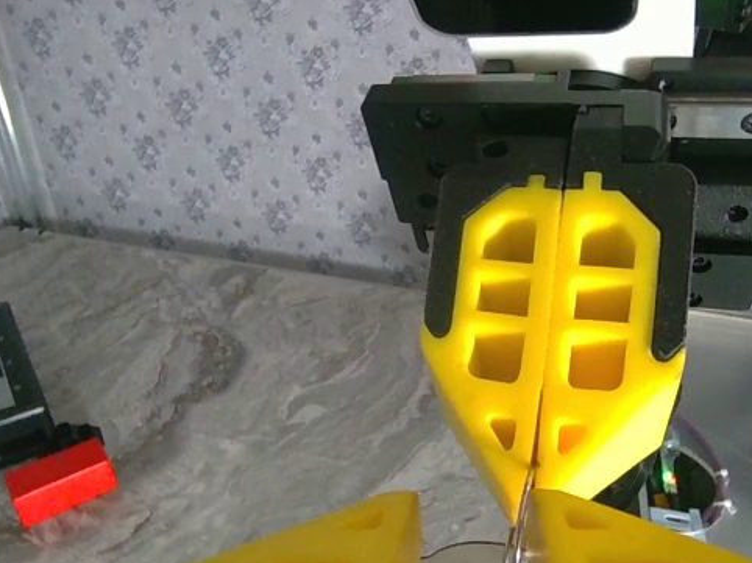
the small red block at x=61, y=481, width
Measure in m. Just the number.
0.039
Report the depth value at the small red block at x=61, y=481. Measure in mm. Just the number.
417
